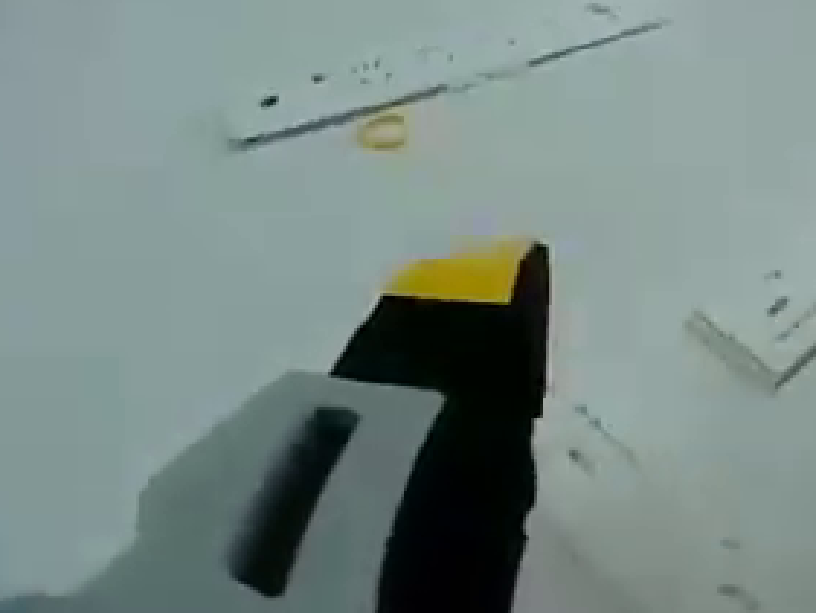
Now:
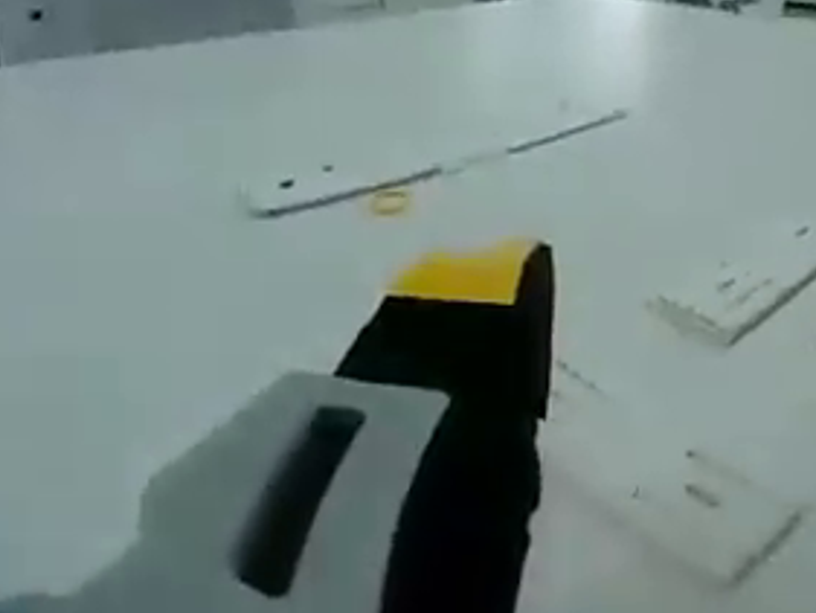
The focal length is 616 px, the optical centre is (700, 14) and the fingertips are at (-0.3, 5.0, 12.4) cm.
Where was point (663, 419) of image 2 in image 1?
[702, 492]
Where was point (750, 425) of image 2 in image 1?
[797, 497]
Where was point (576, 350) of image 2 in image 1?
[601, 393]
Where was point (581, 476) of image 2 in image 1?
[608, 565]
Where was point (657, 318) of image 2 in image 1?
[699, 344]
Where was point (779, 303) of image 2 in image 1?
out of view
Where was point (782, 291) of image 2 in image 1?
out of view
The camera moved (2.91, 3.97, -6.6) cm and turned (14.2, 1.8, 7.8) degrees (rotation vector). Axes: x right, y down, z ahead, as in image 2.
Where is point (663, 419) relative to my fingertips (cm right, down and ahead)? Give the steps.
In image 1: (702, 492)
Lens distortion: too large to triangulate
Estimated depth ≈ 16.6 cm
Right of the camera ≈ -1.2 cm
Down from the camera ≈ 13.0 cm
From the fingertips = (right, down, depth) - fingertips = (-1.2, 13.0, 16.6) - (-0.3, 5.0, 12.4) = (-0.9, 8.0, 4.2) cm
Between the fingers? no
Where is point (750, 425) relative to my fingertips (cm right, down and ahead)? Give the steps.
In image 1: (797, 497)
Lens distortion: too large to triangulate
Estimated depth ≈ 16.3 cm
Right of the camera ≈ 1.6 cm
Down from the camera ≈ 13.0 cm
From the fingertips = (right, down, depth) - fingertips = (1.6, 13.0, 16.3) - (-0.3, 5.0, 12.4) = (1.9, 8.0, 3.9) cm
Between the fingers? no
